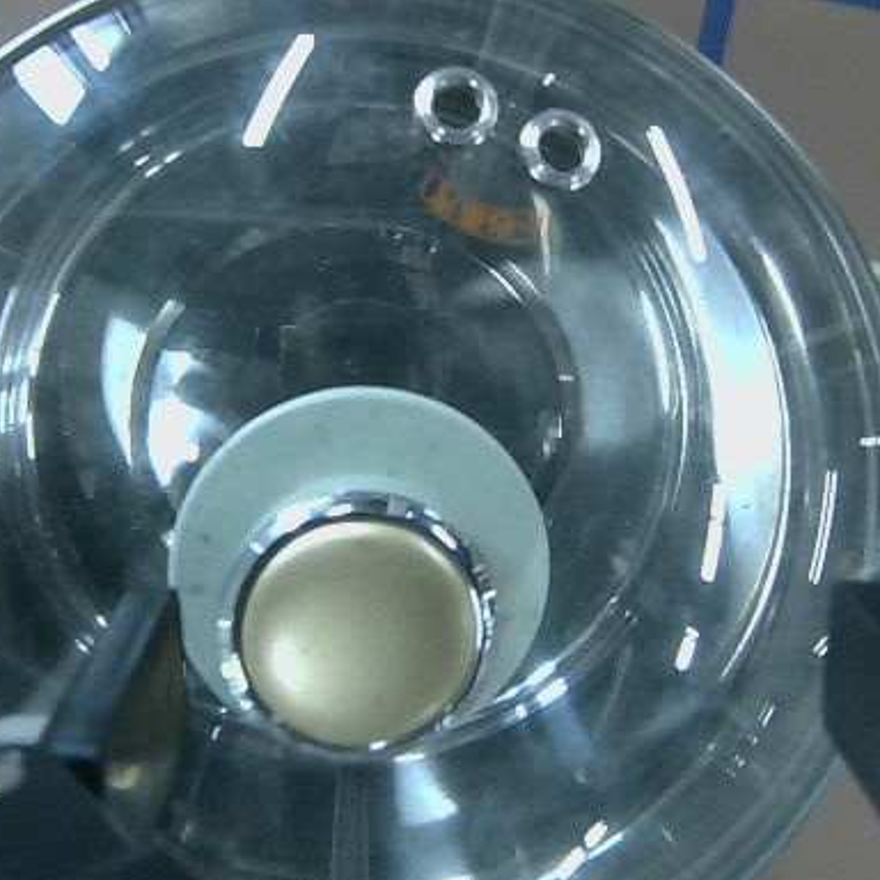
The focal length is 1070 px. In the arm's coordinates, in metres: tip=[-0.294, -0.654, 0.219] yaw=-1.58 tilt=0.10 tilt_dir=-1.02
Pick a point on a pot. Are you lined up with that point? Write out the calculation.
Pot: pixel (409, 468)
Spot straight below the gripper: (492, 594)
Offset right in the picture ≈ -0.011 m
Offset up in the picture ≈ 0.016 m
Picture right, in the arm's axes = (cos(yaw), sin(yaw)) = (cos(-1.58), sin(-1.58)) = (-0.009, -1.000)
Picture up, in the arm's axes = (-sin(yaw), cos(yaw)) = (1.000, -0.009)
Move = offset right · picture right + offset up · picture up = -0.011 · (-0.009, -1.000) + 0.016 · (1.000, -0.009) = (0.016, 0.011) m
New position = tip + move = (-0.294, -0.654) + (0.016, 0.011) = (-0.278, -0.643) m
Distance to move = √(0.016² + 0.011²) = 0.019 m
Lined up (within 0.02 m)? 0.019 < 0.02, so yes
